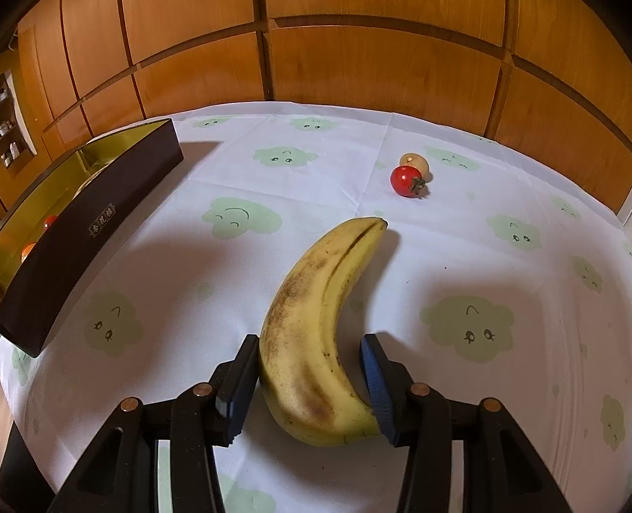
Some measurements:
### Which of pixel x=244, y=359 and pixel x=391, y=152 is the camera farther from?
Pixel x=391, y=152 is more distant.

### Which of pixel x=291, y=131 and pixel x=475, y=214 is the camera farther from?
Pixel x=291, y=131 is more distant.

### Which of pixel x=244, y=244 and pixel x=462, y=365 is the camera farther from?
Pixel x=244, y=244 is more distant.

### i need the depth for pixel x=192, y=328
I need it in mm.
Approximately 128 millimetres.

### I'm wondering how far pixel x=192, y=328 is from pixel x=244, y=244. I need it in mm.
Estimated: 67 millimetres.

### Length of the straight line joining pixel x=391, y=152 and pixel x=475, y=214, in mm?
Just about 114 millimetres.

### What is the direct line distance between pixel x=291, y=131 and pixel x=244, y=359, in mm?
About 283 millimetres, straight-line.

